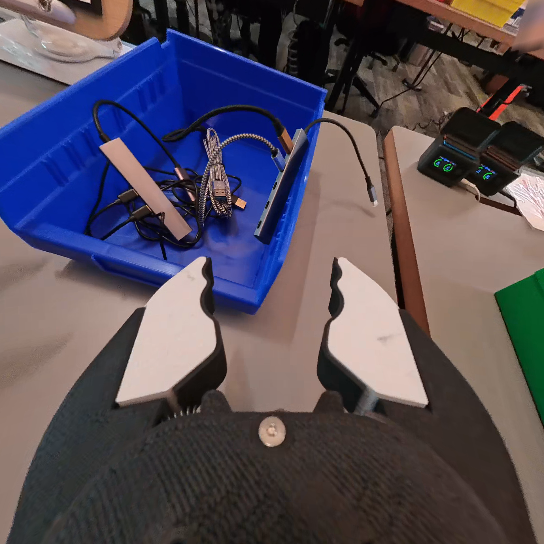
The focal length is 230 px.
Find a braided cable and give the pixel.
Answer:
[236, 137]

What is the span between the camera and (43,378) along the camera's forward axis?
0.585 feet

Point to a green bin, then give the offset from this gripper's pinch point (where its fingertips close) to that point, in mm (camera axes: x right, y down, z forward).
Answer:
(524,323), offset (296, 69, 123)

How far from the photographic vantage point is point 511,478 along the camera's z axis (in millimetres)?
47

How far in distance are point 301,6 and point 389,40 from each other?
31.05 inches

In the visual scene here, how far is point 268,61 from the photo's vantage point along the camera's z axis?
162.5 centimetres

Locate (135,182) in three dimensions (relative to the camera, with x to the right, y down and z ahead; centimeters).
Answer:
(-13.1, -8.6, 22.0)

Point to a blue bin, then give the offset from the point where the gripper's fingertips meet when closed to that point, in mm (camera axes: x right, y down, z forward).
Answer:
[59, 235], offset (-171, -21, 39)

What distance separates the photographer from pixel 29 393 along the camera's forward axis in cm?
17.2

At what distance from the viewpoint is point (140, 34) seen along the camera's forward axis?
4.785ft

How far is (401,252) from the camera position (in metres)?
0.338

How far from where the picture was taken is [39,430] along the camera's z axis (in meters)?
0.164

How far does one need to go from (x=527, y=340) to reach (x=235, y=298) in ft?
1.105

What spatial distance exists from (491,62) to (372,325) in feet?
6.284

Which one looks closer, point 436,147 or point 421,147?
point 436,147

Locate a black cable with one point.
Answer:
[235,110]

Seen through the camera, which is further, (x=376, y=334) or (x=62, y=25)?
(x=62, y=25)

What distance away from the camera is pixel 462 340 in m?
0.263

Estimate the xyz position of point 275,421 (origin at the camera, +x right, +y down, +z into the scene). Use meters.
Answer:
(0.001, 0.034, 0.052)

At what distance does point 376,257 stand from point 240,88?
29.7cm

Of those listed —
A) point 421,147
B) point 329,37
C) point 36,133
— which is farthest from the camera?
point 329,37
